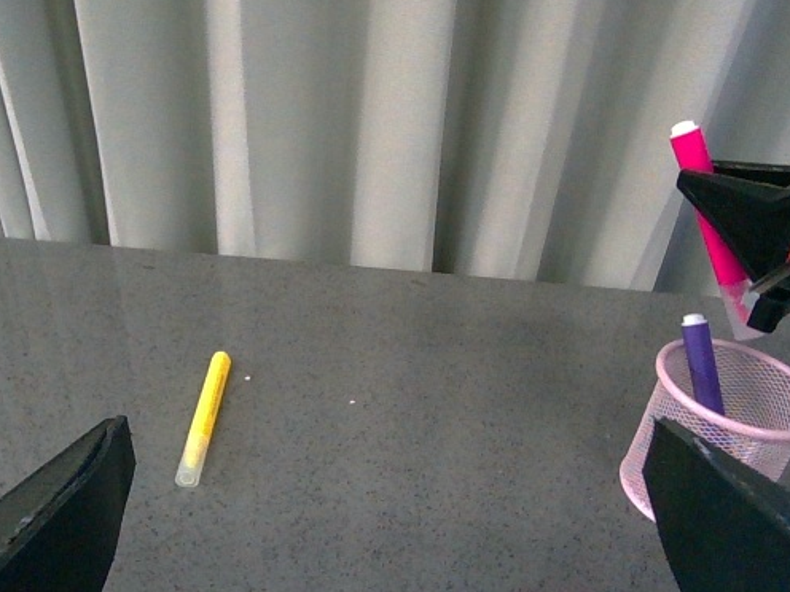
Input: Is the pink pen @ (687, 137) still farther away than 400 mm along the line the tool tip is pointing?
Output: No
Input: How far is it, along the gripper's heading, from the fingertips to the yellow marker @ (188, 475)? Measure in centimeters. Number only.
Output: 22.9
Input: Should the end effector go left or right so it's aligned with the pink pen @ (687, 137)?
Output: right
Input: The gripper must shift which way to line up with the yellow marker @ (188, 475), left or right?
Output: left
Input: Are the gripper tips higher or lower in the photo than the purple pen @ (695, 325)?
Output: Lower
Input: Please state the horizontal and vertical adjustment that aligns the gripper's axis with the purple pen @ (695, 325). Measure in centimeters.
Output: 22.1 to the right, 13.4 down
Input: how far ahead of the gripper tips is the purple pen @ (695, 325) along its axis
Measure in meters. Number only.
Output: 0.256
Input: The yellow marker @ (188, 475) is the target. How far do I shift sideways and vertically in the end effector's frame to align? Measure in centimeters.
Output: 9.8 to the left, 23.3 down
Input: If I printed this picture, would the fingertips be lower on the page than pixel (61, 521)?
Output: No
